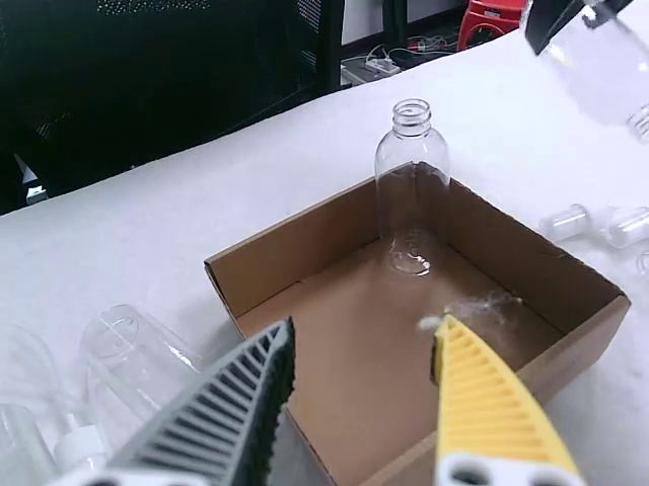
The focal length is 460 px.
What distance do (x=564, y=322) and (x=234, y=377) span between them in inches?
8.51

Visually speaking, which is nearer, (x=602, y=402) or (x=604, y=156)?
(x=602, y=402)

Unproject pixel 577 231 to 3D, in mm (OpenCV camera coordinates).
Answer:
(171, -8, 311)

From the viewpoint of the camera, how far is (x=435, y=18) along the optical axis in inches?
87.20

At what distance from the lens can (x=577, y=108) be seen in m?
0.43

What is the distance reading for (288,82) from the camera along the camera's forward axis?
643mm

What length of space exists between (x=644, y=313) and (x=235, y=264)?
0.790 feet

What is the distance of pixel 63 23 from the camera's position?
46.0cm

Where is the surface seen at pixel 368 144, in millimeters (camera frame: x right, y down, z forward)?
(42, -94, 434)

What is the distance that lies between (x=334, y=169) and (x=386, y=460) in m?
0.26

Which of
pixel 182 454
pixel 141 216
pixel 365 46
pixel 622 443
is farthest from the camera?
pixel 365 46

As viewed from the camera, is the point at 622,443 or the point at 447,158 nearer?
the point at 622,443

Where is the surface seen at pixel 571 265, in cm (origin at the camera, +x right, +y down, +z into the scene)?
(12.6, 1.2, 23.6)

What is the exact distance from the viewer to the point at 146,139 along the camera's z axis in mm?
586

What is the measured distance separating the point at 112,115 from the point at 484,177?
0.44 m

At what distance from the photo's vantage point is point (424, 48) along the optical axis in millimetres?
2123

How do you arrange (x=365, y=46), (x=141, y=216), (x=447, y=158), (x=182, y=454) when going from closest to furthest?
(x=182, y=454)
(x=447, y=158)
(x=141, y=216)
(x=365, y=46)

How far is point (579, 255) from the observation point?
302 mm

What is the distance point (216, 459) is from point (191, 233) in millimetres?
310

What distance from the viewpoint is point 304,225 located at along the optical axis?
0.958 feet

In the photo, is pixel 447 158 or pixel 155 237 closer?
pixel 447 158

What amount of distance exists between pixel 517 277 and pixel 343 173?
0.603 feet

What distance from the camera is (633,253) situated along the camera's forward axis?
11.69 inches
